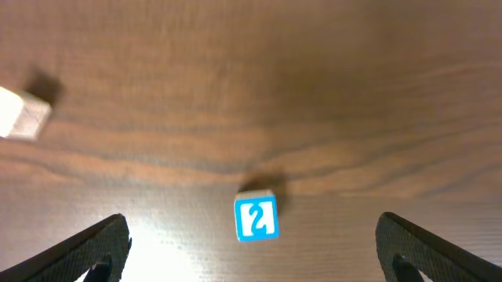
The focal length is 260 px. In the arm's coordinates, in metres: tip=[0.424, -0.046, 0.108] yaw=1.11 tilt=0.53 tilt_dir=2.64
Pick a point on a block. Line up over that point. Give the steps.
Block: pixel (255, 204)
Where the gripper would land: (246, 200)
Offset right in the picture ≈ 0.007 m
Offset up in the picture ≈ -0.002 m
Picture right, in the arm's axes = (cos(yaw), sin(yaw)) = (cos(1.11), sin(1.11)) = (0.445, 0.896)
Picture up, in the arm's axes = (-sin(yaw), cos(yaw)) = (-0.896, 0.445)
Move = offset right × picture right + offset up × picture up = 0.007 × (0.445, 0.896) + (-0.002) × (-0.896, 0.445) = (0.005, 0.005) m
New position = tip + move = (0.424, -0.046) + (0.005, 0.005) = (0.429, -0.041) m
Distance to move = √(0.005² + 0.005²) = 0.007 m
Already lined up (within 0.02 m)? 0.007 < 0.02, so yes
